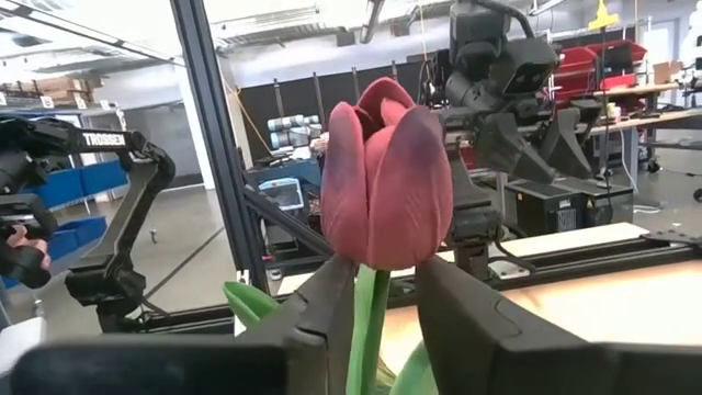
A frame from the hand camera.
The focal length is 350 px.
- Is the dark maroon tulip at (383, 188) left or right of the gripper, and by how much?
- Left 0.3 cm.
